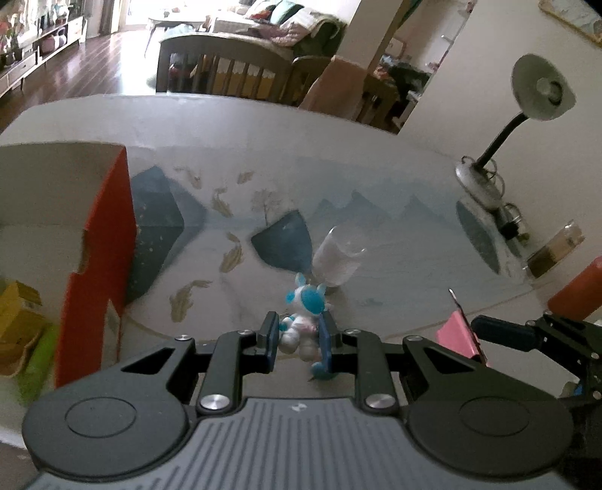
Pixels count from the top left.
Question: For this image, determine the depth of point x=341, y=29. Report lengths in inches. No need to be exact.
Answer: It's about 61 inches away.

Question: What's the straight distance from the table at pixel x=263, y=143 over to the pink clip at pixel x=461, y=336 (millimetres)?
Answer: The distance is about 383 millimetres.

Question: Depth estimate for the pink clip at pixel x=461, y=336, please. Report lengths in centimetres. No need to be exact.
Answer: Its depth is about 15 centimetres.

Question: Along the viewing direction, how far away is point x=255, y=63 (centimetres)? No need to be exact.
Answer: 78 centimetres, roughly.

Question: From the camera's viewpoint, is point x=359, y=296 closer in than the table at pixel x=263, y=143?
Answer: Yes.

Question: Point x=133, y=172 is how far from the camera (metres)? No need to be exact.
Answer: About 0.30 metres from the camera.

